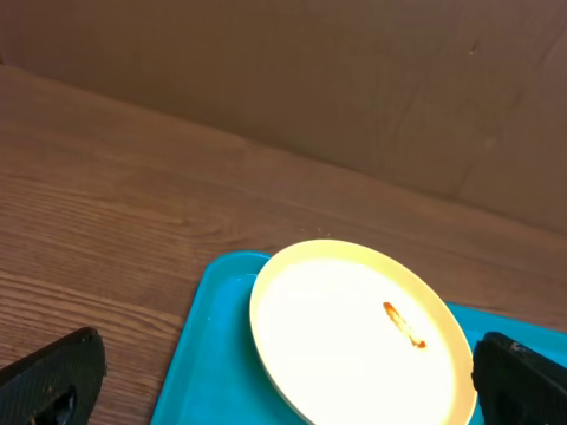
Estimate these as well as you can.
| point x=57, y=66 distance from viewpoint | 23.5 in |
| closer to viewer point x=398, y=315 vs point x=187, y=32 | point x=398, y=315 |
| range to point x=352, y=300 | 13.4 in |
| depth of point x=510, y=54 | 20.3 in |
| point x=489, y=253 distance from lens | 20.9 in |
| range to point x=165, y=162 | 18.8 in |
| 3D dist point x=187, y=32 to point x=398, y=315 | 18.5 in |
